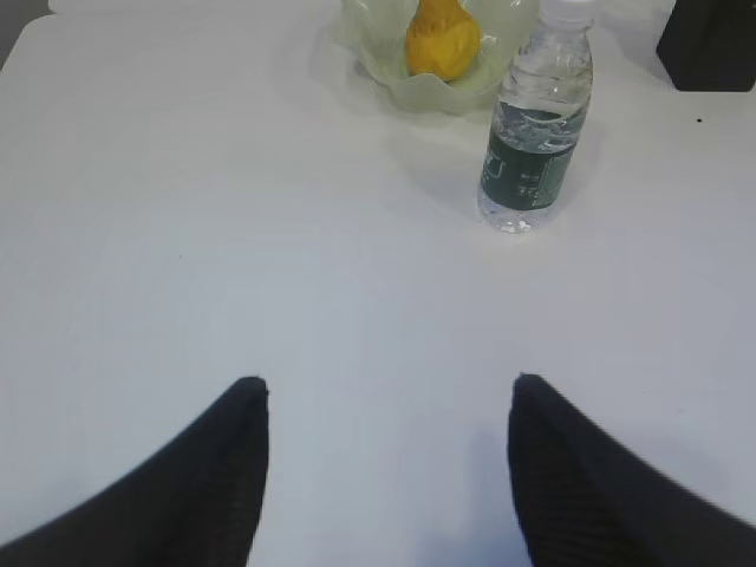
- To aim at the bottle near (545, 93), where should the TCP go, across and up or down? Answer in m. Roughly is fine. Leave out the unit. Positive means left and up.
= -0.10, 0.04
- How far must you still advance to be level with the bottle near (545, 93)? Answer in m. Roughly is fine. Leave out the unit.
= 0.26
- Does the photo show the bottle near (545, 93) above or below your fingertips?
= above
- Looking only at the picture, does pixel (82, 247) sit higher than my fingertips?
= yes
